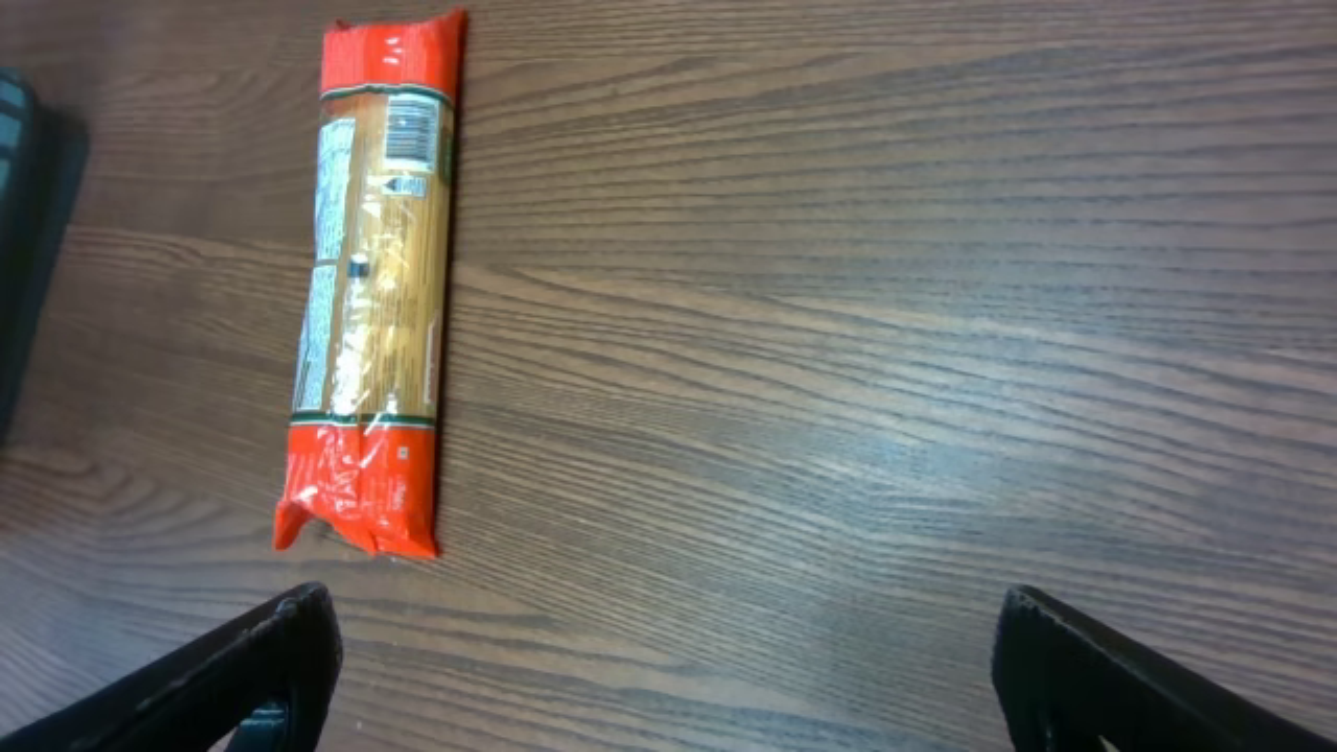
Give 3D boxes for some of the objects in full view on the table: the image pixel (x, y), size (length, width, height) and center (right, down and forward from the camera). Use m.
- red spaghetti package: [362, 460], [0.293, 0.078, 0.045], [-0.152, -0.058, 0.360] m

